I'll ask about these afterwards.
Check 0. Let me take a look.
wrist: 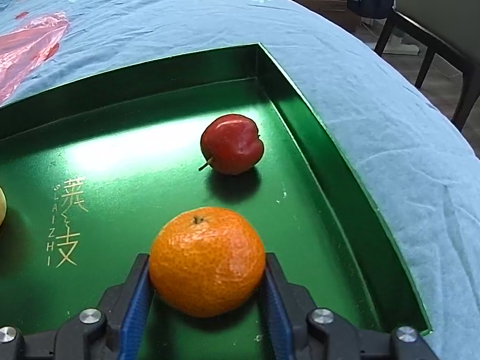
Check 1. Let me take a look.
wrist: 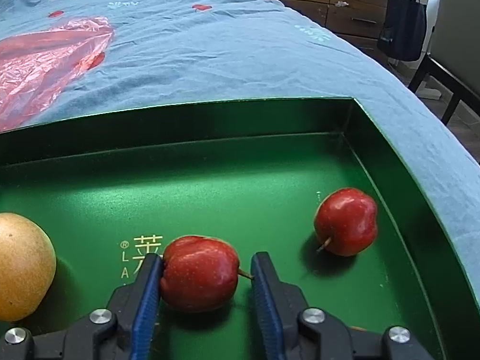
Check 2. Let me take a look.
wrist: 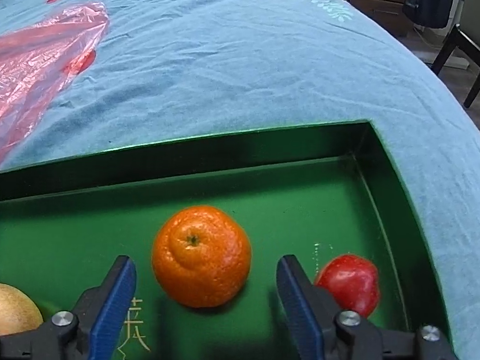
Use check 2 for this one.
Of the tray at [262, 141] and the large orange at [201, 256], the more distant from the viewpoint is the tray.
